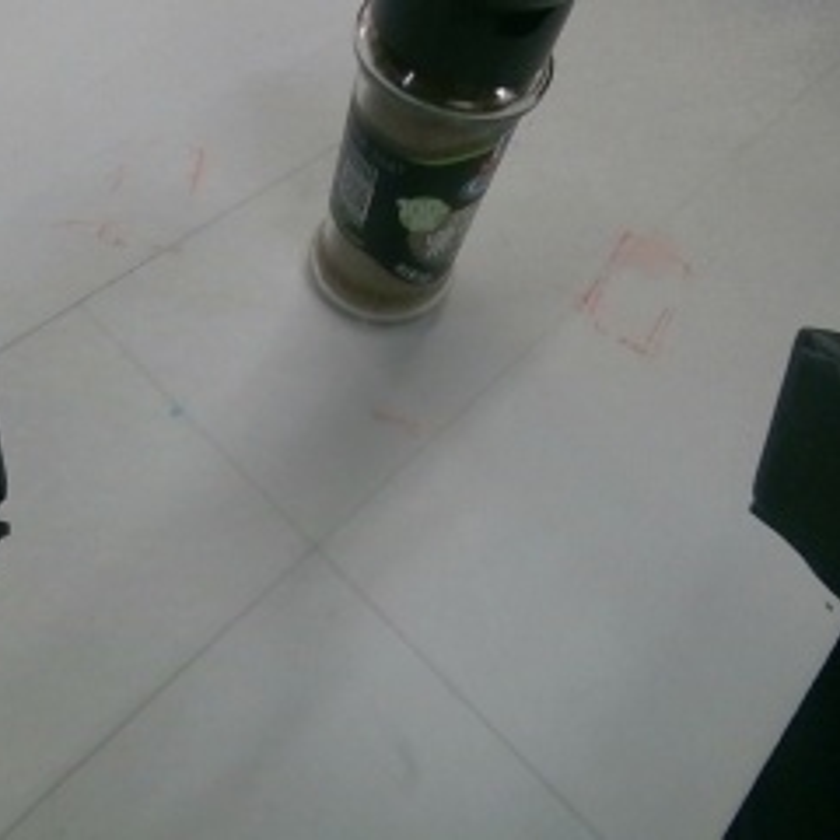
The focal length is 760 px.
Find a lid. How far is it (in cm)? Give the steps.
Pixel: (470, 43)
Edge pixels: (383, 43), (551, 43)
Apparent size = 551 - 383 = 168 px
Actual size ≈ 3.2 cm
Distance from the camera = focal length · actual size / apparent size = 760 · 3.2 / 168 = 14.5 cm
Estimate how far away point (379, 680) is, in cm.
17.0
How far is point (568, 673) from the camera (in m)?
0.18
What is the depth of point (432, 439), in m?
0.20
